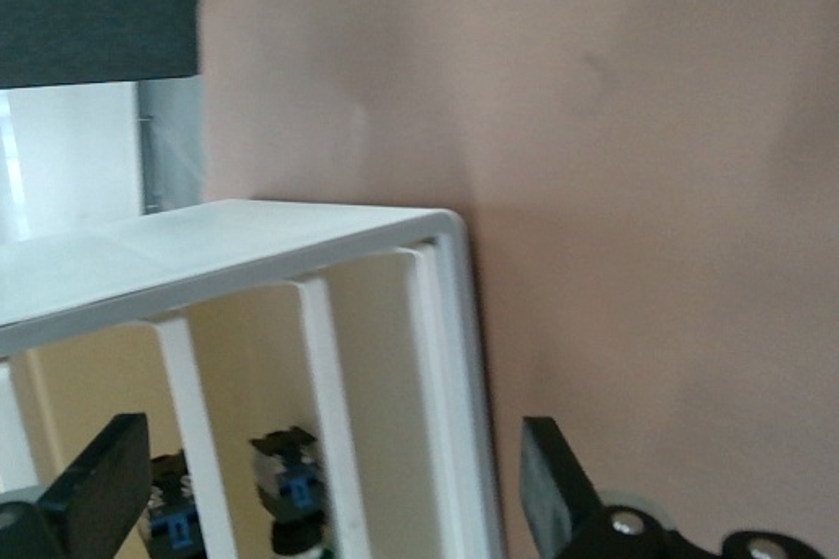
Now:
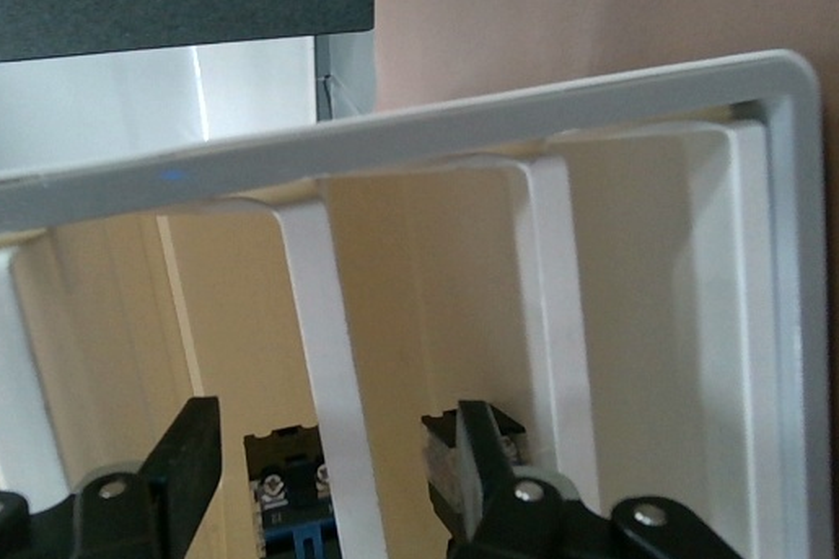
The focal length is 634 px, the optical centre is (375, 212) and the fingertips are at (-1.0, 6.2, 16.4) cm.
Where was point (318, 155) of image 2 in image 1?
[179, 296]
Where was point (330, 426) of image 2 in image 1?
[192, 451]
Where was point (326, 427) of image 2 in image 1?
[189, 452]
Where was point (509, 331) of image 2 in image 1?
[301, 379]
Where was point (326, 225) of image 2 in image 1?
[187, 331]
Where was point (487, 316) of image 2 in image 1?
[289, 370]
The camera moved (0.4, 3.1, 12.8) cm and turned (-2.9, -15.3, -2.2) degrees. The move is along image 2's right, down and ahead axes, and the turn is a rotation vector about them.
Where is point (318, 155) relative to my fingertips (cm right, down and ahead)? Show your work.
Same point in image 1: (179, 296)
Lens distortion: small
Corrected for the turn = (179, 296) rotated by (2.9, 15.3, 2.2) degrees = (352, 256)
Disparity in y = 256 - 155 = 101 px
Pixels from centre = 256 - 212 = 44 px
Depth = (focal length * move down - pixels from centre * move ahead) / disparity = (634 * 3.1 - 44 * 12.8) / 101 = (1965.4 - 563.2) / 101 = 1402.2 / 101 = 13.9 cm
Right of the camera = (x - centre x) * depth / focal length = (318 - 375) * 13.9 / 634 = -1.2 cm
Down from the camera = (y - centre y) * depth / focal length = (155 - 212) * 13.9 / 634 = -1.2 cm
From the fingertips = (right, down, depth) - fingertips = (-1.2, -1.2, 13.9) - (-1.0, 6.2, 16.4) = (-0.2, -7.4, -2.5) cm
If I closed now, would that point be between the fingertips? no
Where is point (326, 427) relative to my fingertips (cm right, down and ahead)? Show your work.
Same point in image 1: (189, 452)
Lens distortion: small
Corrected for the turn = (189, 452) rotated by (2.9, 15.3, 2.2) degrees = (357, 403)
Disparity in x = 357 - 326 = 31 px
Pixels from centre = 357 - 375 = -18 px
Depth = (focal length * move right - pixels from centre * move ahead) / disparity = (634 * 0.4 - (-18) * 12.8) / 31 = (253.6 - (-230.4)) / 31 = 484 / 31 = 15.6 cm
Right of the camera = (x - centre x) * depth / focal length = (326 - 375) * 15.6 / 634 = -1.2 cm
Down from the camera = (y - centre y) * depth / focal length = (427 - 212) * 15.6 / 634 = 5.3 cm
From the fingertips = (right, down, depth) - fingertips = (-1.2, 5.3, 15.6) - (-1.0, 6.2, 16.4) = (-0.2, -0.9, -0.8) cm
If I closed now, would that point be between the fingertips? yes
